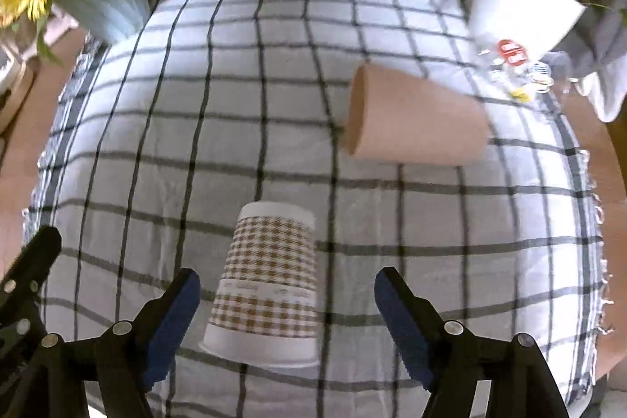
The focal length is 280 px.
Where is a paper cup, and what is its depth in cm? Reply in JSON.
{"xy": [264, 321], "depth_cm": 13.0}
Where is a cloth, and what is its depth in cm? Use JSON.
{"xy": [214, 111], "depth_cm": 24.5}
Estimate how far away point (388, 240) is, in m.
0.20
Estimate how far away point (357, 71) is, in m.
0.19
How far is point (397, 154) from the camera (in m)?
0.18
